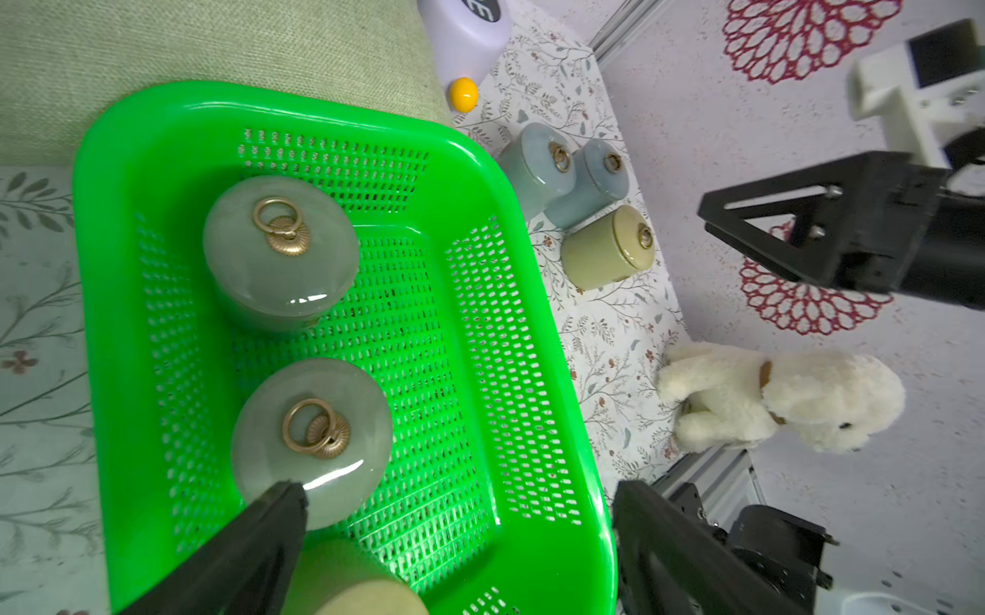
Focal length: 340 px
| move to the bright green basket at (484, 517) in tool frame (millimetres) | right 13, down 209, forward 130 |
| the tea canister at (278, 238) from gripper fingertips (millimetres) | 154 |
